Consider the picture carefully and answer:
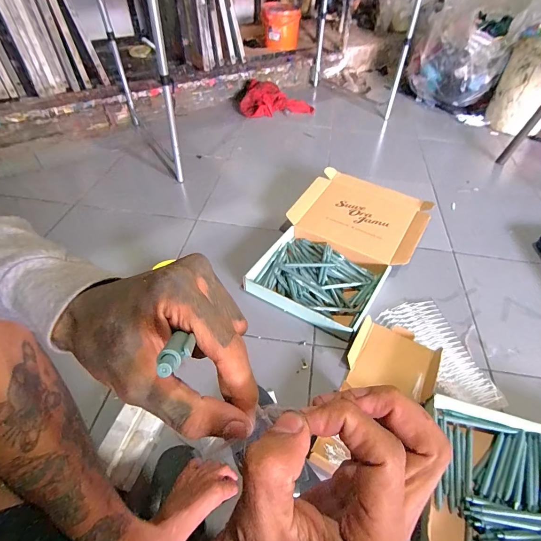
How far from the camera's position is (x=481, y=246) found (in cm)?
97.1

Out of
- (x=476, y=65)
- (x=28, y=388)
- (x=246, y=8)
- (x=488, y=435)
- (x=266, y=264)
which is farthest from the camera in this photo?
(x=246, y=8)

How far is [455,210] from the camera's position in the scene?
109.8 cm

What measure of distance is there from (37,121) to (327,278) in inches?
47.42

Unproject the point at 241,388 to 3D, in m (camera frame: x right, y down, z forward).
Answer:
(-0.015, 0.063, 0.171)

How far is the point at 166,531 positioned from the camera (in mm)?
432

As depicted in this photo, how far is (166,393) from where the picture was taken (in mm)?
162

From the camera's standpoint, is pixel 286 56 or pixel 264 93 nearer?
pixel 264 93

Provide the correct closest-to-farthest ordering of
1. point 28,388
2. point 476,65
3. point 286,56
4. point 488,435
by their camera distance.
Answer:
point 28,388
point 488,435
point 476,65
point 286,56

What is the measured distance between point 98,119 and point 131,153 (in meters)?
0.23

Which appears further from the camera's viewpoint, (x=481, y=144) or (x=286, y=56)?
(x=286, y=56)

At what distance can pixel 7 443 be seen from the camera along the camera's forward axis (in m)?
0.29

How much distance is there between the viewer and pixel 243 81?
1637mm

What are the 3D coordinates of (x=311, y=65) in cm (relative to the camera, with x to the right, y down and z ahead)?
(22.2, -105.5, 176.4)

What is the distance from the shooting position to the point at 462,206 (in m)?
1.12

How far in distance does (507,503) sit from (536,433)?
15.1 centimetres

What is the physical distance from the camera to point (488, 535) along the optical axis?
46.8 cm

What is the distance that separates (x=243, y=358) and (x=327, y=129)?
153.2cm

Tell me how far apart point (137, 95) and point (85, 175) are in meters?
0.41

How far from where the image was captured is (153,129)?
143.4 cm

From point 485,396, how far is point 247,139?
1285 mm

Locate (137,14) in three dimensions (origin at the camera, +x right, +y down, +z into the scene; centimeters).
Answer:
(-73.1, -140.6, 195.0)

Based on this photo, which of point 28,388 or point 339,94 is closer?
point 28,388
